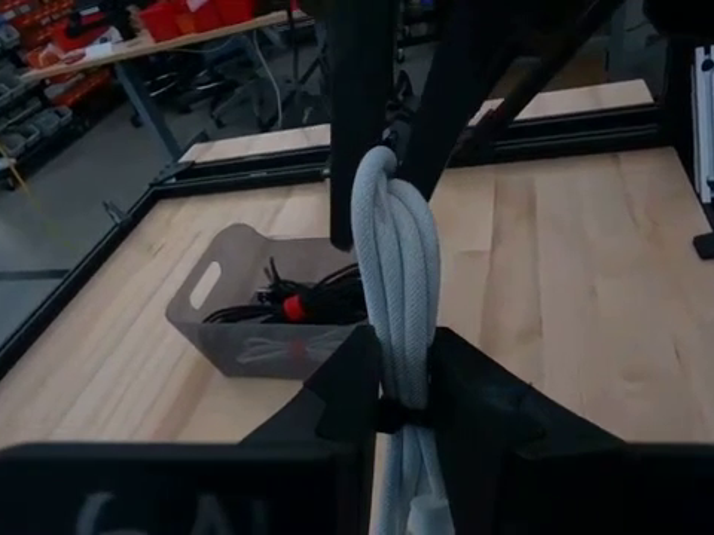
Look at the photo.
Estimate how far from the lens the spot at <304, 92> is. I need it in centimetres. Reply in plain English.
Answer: It's 349.7cm away.
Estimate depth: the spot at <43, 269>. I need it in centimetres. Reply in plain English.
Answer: Somewhere near 262.5cm.
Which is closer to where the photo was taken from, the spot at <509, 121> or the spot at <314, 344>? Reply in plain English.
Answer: Should be the spot at <314, 344>.
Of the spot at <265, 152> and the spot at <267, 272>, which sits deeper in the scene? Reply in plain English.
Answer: The spot at <265, 152>, by depth.
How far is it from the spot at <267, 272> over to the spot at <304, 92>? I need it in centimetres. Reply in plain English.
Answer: That's roughly 323.6cm.
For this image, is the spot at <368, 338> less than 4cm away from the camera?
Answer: no
